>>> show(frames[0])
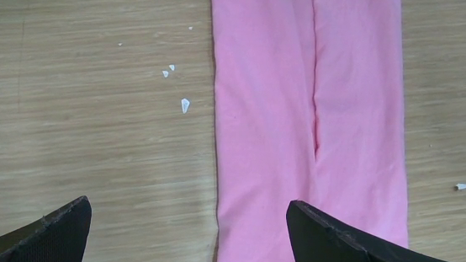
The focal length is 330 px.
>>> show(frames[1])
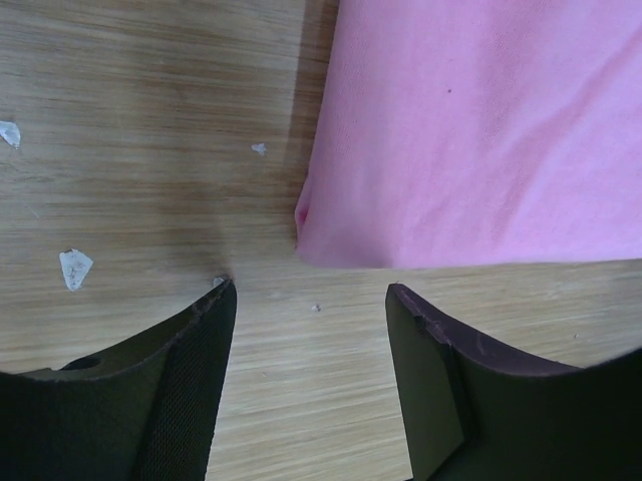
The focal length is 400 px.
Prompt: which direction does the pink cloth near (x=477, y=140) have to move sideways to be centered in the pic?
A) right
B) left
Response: B

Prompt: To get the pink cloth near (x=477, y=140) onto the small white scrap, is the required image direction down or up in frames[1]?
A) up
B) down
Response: B

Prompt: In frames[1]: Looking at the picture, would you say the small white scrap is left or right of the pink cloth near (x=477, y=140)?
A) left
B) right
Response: A

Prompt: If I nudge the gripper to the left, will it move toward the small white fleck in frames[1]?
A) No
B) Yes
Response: B

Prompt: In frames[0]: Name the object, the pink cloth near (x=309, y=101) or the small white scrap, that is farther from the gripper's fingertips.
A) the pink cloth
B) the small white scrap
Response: A

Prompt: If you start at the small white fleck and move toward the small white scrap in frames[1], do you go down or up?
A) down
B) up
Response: A

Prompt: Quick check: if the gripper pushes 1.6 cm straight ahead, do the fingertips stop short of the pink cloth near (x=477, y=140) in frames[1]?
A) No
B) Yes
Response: B

